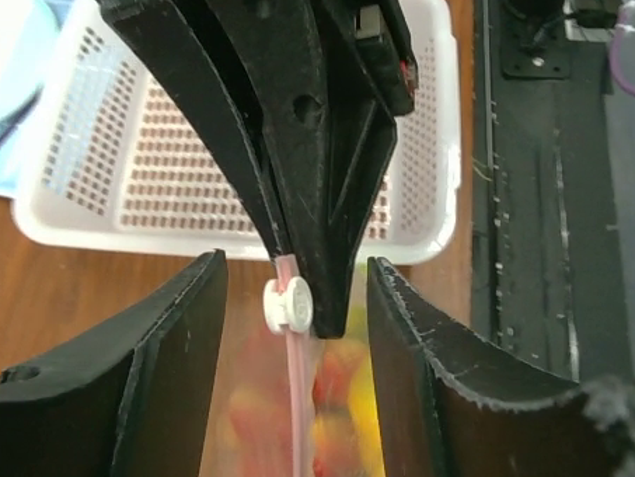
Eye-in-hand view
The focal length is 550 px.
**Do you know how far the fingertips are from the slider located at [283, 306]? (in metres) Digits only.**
0.013

